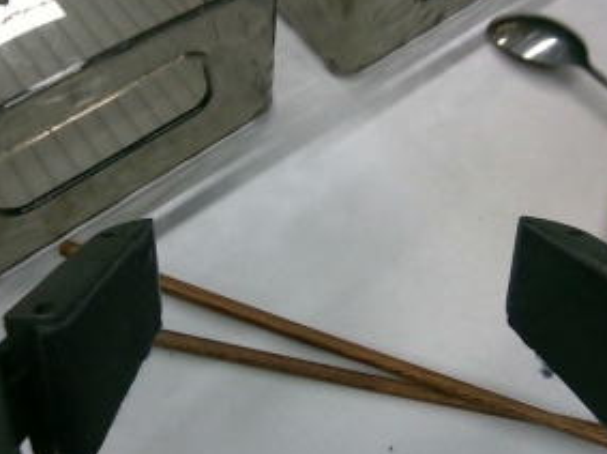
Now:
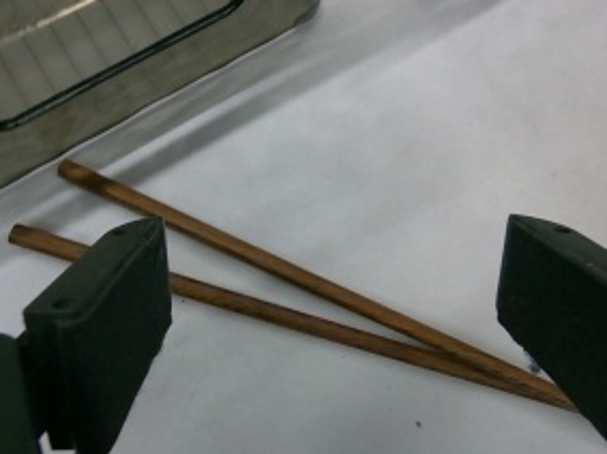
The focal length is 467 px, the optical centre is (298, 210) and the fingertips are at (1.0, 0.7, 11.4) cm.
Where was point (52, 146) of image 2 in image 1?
[55, 229]
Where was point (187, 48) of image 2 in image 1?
[165, 142]
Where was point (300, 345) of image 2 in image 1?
[276, 384]
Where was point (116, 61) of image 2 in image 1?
[108, 155]
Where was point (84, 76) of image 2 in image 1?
[81, 169]
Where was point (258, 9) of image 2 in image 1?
[222, 108]
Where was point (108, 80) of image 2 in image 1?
[101, 171]
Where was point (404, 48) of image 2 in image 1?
[344, 129]
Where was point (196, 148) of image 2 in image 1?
[177, 223]
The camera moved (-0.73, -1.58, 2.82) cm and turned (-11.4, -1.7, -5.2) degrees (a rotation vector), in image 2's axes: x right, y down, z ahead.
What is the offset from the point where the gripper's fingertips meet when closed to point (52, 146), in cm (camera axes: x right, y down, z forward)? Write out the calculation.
In image 1: (55, 229)
Lens distortion: small
With the camera's turn undone = (55, 229) rotated by (11.4, 1.7, 5.2) degrees = (72, 114)
Disparity in y = 114 - 146 = -32 px
Pixels from centre = 114 - 210 = -96 px
Depth = (focal length * move down - pixels from centre * move ahead) / disparity = (467 * (-1.58) - (-96) * 2.82) / (-32) = (-737.86 - (-270.72)) / (-32) = -467.14 / (-32) = 14.6 cm
Right of the camera = (x - centre x) * depth / focal length = (52 - 298) * 14.6 / 467 = -7.7 cm
Down from the camera = (y - centre y) * depth / focal length = (146 - 210) * 14.6 / 467 = -2.0 cm
From the fingertips = (right, down, depth) - fingertips = (-7.7, -2.0, 14.6) - (1.0, 0.7, 11.4) = (-8.7, -2.7, 3.2) cm
Would the fingertips close on that exact spot? no
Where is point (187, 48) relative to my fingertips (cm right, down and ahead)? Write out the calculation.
In image 1: (165, 142)
Lens distortion: small
With the camera's turn undone = (165, 142) rotated by (11.4, 1.7, 5.2) degrees = (185, 32)
Disparity in y = 32 - 48 = -16 px
Pixels from centre = 32 - 210 = -178 px
Depth = (focal length * move down - pixels from centre * move ahead) / disparity = (467 * (-1.58) - (-178) * 2.82) / (-16) = (-737.86 - (-501.96)) / (-16) = -235.9 / (-16) = 14.7 cm
Right of the camera = (x - centre x) * depth / focal length = (187 - 298) * 14.7 / 467 = -3.5 cm
Down from the camera = (y - centre y) * depth / focal length = (48 - 210) * 14.7 / 467 = -5.1 cm
From the fingertips = (right, down, depth) - fingertips = (-3.5, -5.1, 14.7) - (1.0, 0.7, 11.4) = (-4.5, -5.8, 3.3) cm
Would the fingertips close on that exact spot? no
